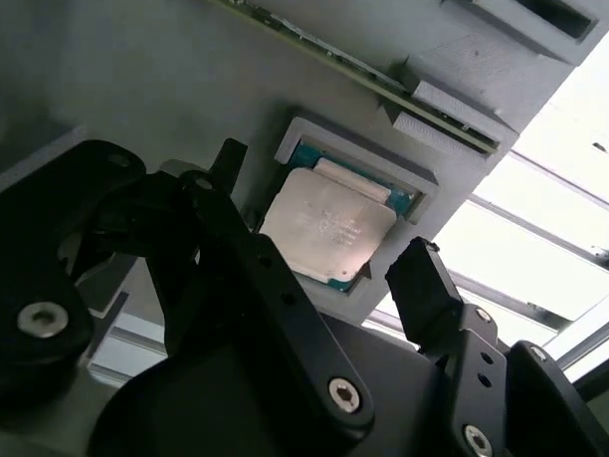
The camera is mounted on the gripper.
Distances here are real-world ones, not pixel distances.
Pixel x=8, y=36 to pixel x=459, y=107, how far? Tell me briefly. About 0.146 m apart.
Distance of pixel x=52, y=173 from the lens? Answer in a sentence. I'd say 0.082 m.
Checking: how far is pixel x=30, y=194 from my camera right now? Answer in a sentence. That's 0.074 m.
In this picture, how far from the camera is pixel x=296, y=21? Answer in a sentence. The depth is 0.122 m.
Distance of pixel x=244, y=390 from the lens? Tell me briefly. Maybe 0.065 m.
Could you estimate how far pixel x=8, y=36 is from the camera? Answer in a sentence. It's 0.128 m away.
How much deeper does pixel x=158, y=338 sit in the image than pixel x=459, y=107? Tell me briefly. 0.105 m behind.
